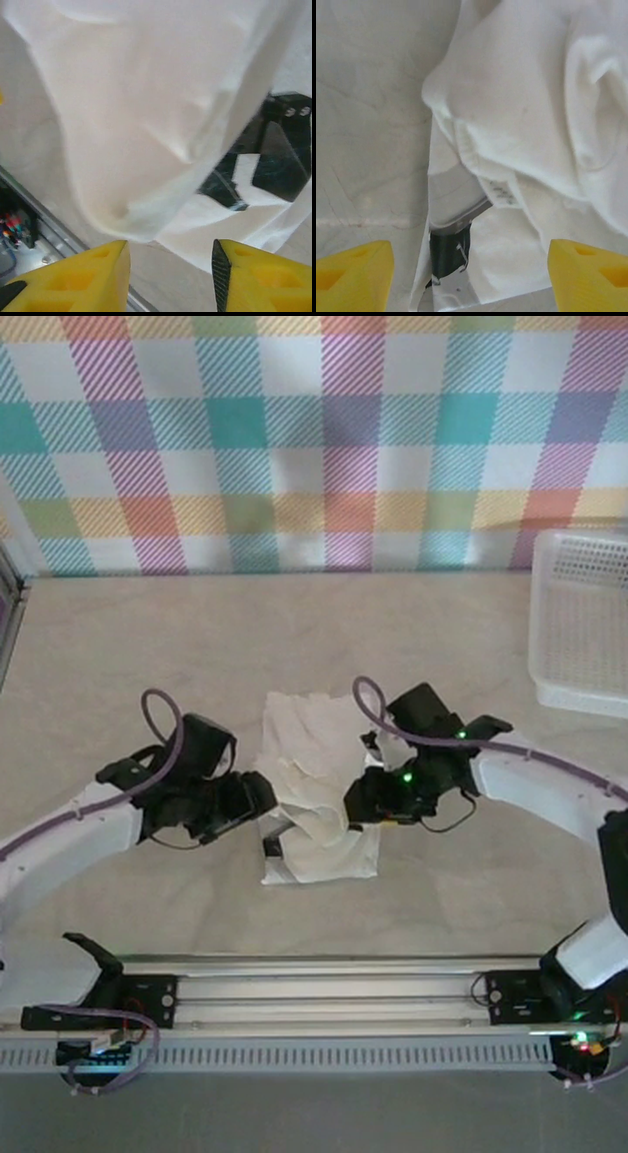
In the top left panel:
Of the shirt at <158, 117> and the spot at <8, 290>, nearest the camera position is the spot at <8, 290>.
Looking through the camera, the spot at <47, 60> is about 24.0cm away.
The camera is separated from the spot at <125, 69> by 18.2cm.
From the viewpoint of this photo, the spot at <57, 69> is 23.4cm away.
